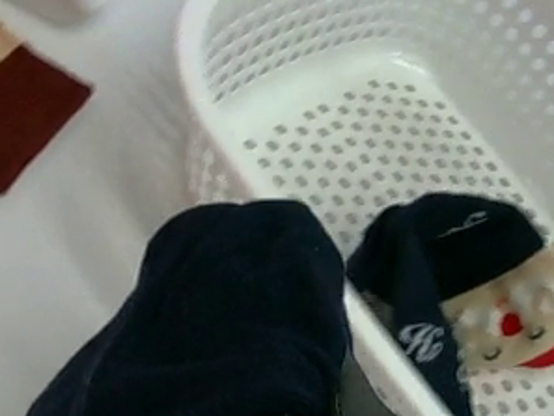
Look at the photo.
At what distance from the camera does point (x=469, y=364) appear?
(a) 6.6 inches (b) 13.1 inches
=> b
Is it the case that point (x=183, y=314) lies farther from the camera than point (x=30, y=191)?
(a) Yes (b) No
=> b
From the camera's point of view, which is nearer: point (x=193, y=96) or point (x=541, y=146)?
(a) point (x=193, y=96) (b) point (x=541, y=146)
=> a
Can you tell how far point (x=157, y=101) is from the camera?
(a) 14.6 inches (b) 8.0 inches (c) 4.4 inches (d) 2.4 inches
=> a
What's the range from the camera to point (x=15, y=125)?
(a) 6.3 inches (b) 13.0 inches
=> b
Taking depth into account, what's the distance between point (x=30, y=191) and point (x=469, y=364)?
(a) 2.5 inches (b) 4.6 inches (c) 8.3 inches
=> c
